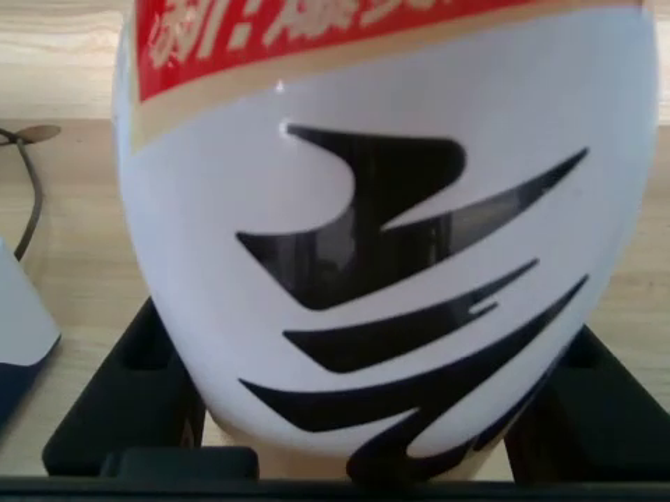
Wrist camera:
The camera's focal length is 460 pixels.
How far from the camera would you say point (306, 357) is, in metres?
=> 0.061 metres
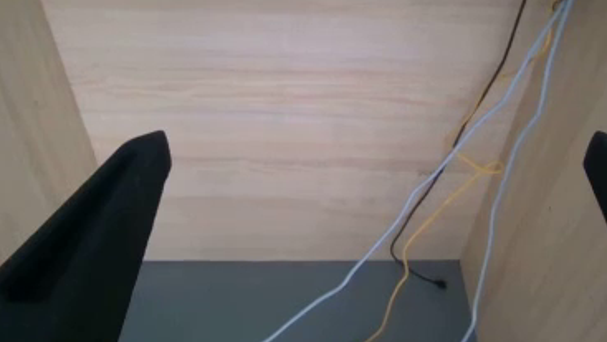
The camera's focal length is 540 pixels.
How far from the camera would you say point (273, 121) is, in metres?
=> 0.950 metres
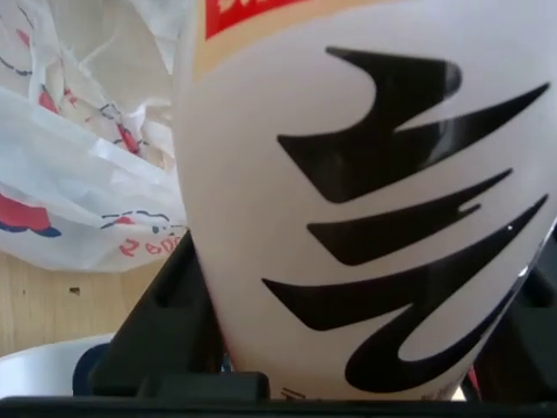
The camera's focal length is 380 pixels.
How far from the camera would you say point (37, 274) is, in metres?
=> 0.197 metres
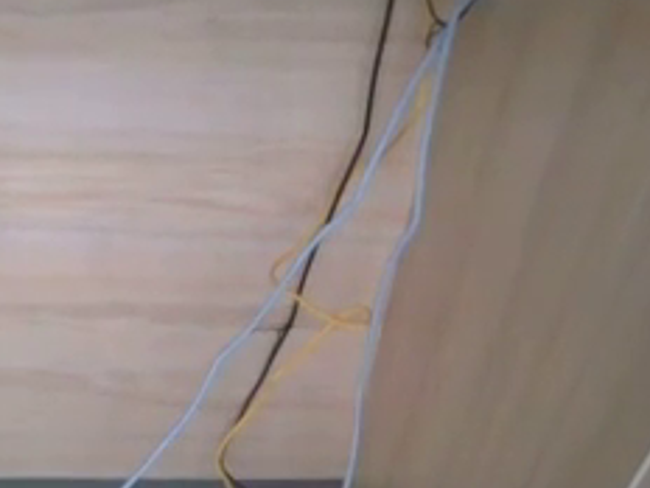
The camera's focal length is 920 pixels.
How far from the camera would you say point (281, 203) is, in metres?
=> 0.920 metres
